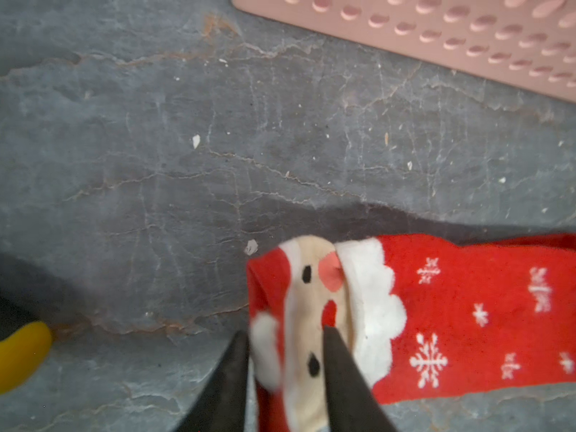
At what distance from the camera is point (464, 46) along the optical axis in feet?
0.423

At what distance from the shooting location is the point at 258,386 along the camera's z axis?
0.301 ft

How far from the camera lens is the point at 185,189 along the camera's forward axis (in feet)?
0.402

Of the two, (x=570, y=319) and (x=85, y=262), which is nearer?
(x=85, y=262)

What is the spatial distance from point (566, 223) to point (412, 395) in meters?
0.164

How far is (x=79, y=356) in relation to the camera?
0.375 feet

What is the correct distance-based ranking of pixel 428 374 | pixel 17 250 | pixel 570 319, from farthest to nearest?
1. pixel 570 319
2. pixel 428 374
3. pixel 17 250

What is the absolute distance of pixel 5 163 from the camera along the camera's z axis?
0.106m

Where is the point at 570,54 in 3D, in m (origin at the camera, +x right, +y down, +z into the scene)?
(0.145, -0.078, 0.125)

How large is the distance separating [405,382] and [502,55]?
0.574 ft

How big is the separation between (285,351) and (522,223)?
0.183 m

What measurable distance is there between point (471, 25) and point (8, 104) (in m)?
0.218

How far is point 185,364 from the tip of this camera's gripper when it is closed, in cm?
6.3

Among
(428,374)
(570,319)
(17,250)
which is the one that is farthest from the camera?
(570,319)

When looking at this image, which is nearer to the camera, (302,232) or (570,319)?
(302,232)

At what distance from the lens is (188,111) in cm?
12.2

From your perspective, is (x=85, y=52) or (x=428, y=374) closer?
(x=85, y=52)

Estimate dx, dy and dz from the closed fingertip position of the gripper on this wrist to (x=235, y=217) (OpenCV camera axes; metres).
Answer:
(-0.026, -0.047, 0.032)

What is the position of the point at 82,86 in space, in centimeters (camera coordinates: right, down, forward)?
(-9.8, -5.8, 11.2)

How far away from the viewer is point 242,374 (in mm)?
80

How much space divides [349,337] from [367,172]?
3.32 inches

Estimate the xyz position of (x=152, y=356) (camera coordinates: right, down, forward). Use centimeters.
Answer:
(-6.8, 6.6, 12.1)

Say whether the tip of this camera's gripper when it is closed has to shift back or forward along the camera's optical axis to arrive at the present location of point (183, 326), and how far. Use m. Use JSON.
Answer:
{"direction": "forward", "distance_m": 0.028}

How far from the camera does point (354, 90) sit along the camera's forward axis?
0.141 metres

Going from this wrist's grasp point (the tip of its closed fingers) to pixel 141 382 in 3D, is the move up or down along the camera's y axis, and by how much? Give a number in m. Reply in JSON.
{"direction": "down", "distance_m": 0.029}

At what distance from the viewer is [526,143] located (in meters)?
0.168

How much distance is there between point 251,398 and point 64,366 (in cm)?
9.0
